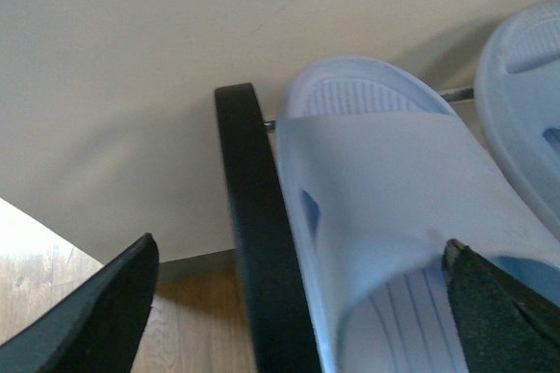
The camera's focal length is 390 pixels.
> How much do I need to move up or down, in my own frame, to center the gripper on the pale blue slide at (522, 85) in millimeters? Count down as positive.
-10
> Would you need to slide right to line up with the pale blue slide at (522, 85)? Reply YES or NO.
YES
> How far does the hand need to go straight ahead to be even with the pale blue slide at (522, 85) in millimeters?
107
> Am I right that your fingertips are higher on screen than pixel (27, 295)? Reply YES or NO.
YES
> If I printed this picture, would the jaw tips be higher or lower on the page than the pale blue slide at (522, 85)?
lower
